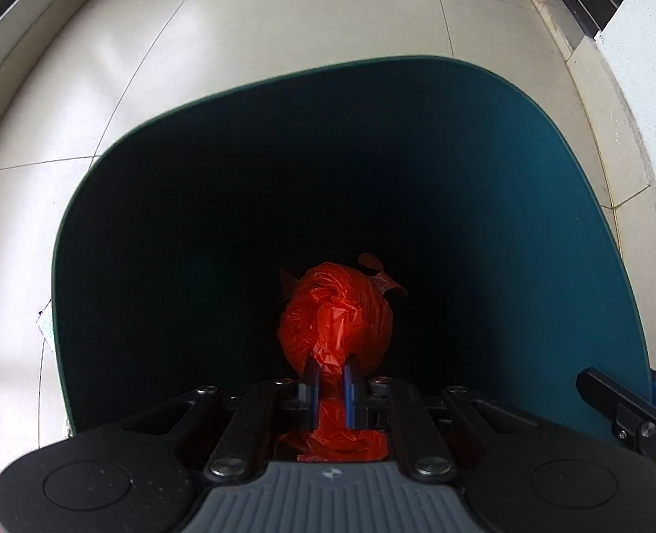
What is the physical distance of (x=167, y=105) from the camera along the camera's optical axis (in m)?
0.50

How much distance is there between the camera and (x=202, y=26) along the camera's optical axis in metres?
0.56

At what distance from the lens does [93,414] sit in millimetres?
104

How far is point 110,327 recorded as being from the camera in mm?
134

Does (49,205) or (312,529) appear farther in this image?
(49,205)

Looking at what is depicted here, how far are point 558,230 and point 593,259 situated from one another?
26mm

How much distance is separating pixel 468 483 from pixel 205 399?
7.0 cm

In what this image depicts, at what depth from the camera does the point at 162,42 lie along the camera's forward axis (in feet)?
1.82

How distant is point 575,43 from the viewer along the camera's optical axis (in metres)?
0.51

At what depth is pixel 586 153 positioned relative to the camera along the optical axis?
47.5 cm

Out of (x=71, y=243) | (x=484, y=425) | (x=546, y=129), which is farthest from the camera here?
(x=546, y=129)

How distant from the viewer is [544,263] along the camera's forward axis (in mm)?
168

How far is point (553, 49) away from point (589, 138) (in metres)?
0.27

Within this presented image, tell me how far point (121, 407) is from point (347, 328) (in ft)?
0.36

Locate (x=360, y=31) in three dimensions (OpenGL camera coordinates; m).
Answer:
(0.059, 0.441, -0.544)

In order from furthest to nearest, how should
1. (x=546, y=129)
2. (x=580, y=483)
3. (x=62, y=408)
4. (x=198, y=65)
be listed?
(x=198, y=65) → (x=62, y=408) → (x=546, y=129) → (x=580, y=483)

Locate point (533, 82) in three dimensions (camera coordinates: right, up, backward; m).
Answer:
(0.392, 0.357, -0.518)

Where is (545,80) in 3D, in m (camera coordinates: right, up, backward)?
(0.430, 0.376, -0.522)

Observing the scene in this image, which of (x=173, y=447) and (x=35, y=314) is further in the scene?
(x=35, y=314)

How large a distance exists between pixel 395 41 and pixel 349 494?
26.52 inches

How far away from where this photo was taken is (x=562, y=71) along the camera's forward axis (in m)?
0.53

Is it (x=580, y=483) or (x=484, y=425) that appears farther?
(x=484, y=425)
